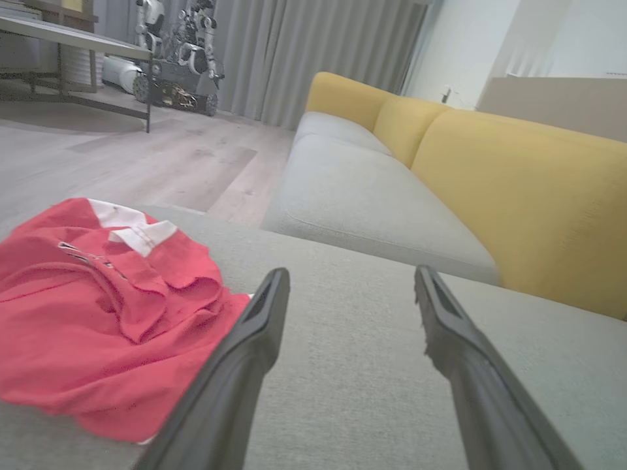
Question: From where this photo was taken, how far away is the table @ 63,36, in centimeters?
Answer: Approximately 154.4 cm.

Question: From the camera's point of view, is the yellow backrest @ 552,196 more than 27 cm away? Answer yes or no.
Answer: Yes

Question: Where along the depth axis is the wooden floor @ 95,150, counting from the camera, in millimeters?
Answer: The camera is 1610 mm from the wooden floor @ 95,150.

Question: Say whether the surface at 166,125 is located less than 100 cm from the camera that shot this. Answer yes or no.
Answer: No

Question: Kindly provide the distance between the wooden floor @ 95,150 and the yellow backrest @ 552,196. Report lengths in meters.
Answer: roughly 1.850 m

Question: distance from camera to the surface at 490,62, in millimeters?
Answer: 1681 mm from the camera.

